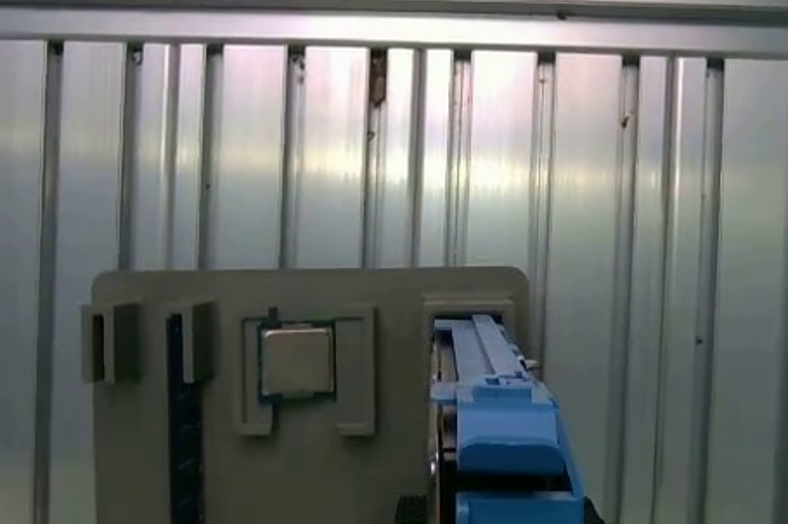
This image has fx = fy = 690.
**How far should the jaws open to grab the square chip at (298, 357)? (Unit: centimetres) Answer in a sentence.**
The real width of the square chip at (298, 357) is roughly 3.3 cm.

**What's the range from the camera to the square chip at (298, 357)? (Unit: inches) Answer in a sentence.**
The estimated depth of the square chip at (298, 357) from the camera is 12.3 in.

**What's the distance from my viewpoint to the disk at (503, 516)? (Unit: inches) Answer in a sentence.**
The distance from the camera to the disk at (503, 516) is 4.5 in.

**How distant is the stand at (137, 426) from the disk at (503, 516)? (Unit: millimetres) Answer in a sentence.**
Measured point to point, the disk at (503, 516) and the stand at (137, 426) are 265 mm apart.

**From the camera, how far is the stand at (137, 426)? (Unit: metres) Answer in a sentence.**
In this image, the depth of the stand at (137, 426) is roughly 0.325 m.

